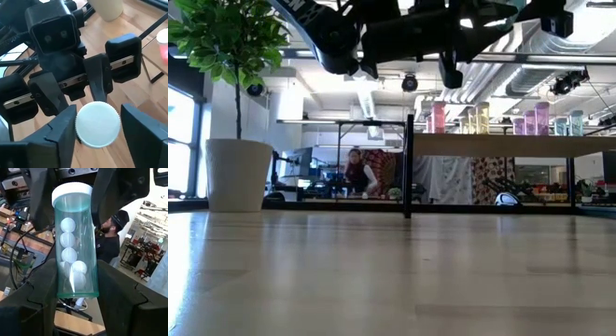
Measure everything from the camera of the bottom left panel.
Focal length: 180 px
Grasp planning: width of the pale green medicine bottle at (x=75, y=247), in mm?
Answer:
My estimate is 22 millimetres.
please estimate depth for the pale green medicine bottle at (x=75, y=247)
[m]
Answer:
About 0.100 metres.
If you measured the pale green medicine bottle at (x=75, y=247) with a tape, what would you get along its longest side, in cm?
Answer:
Probably 6.4 centimetres.
